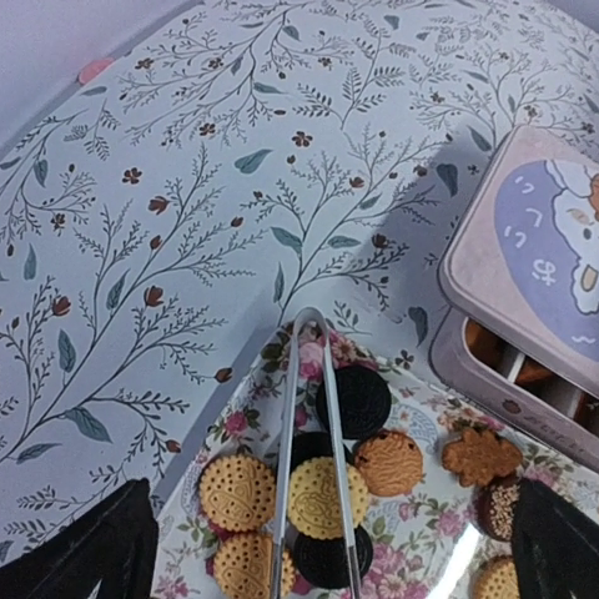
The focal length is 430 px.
Moving the lid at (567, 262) horizontally to reach the floral tray at (417, 529): right or left?

Left

With the floral tray at (417, 529) as the fixed target, is the lid moved down or up in the image?

Down

With the brown leaf-shaped biscuit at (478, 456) held still, would the gripper need to move right to line up with it?

Yes

To get to the brown leaf-shaped biscuit, does the lid need to travel up or down in the frame?

Down

Is 200 mm of forward travel enough to carry the fingertips beyond the point where they line up with the floral tray at (417, 529)?

Yes

